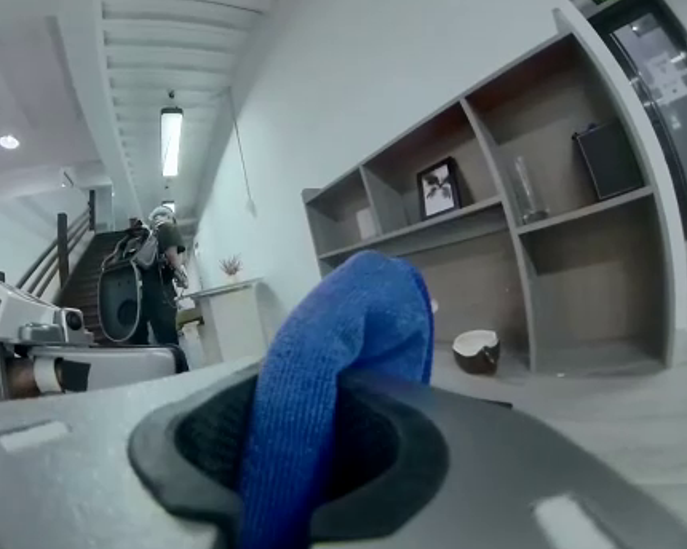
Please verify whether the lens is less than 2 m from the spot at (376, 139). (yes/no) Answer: yes
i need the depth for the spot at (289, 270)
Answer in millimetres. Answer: 1465 mm
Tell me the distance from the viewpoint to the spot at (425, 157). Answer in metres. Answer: 0.63 m
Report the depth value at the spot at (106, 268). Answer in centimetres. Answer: 93 cm
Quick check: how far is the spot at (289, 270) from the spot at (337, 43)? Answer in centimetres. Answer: 122 cm
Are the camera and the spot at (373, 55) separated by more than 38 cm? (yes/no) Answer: yes
